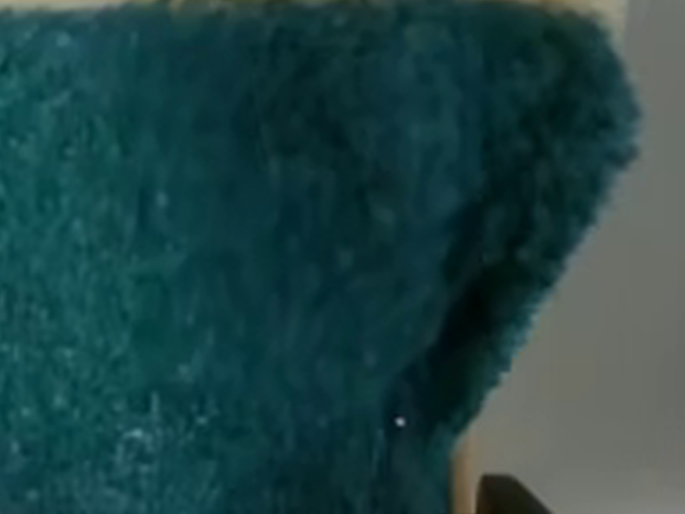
Euclidean the green-and-yellow sponge @ (193,260)–point (459,384) (centimetres): 2.0
depth of point (26,271) (centimetres): 6.8
the green-and-yellow sponge @ (193,260) distance from viewpoint (centimetres): 6.8
direct distance point (26,271)–point (431,47) (centimetres): 2.7
3D distance between point (214,164) and point (676,90) (centimetres): 4.5
point (676,90) camera range (centimetres): 9.4
straight-line distance point (182,324) to point (448,281) (centimetres): 1.6
